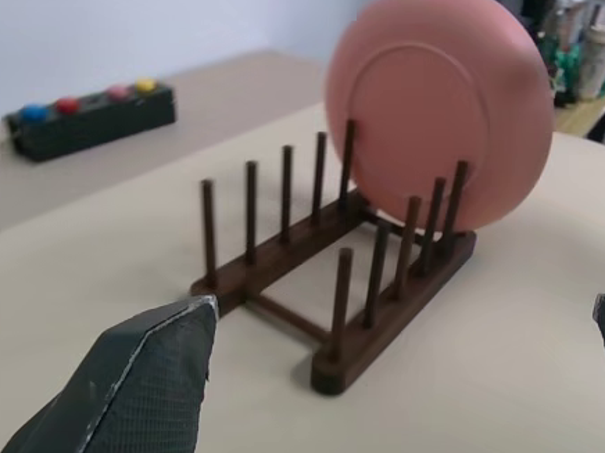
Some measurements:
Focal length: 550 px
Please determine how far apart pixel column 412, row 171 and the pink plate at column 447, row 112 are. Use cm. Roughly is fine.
About 5 centimeters.
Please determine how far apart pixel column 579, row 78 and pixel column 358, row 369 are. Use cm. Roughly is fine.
About 113 centimeters.
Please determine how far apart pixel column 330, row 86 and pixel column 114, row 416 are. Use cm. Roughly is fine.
About 40 centimeters.
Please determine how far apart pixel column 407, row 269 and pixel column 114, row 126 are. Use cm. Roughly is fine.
About 39 centimeters.
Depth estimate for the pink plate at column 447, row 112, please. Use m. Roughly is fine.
That's 0.38 meters.
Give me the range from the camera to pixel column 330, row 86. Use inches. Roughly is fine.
Roughly 17 inches from the viewpoint.
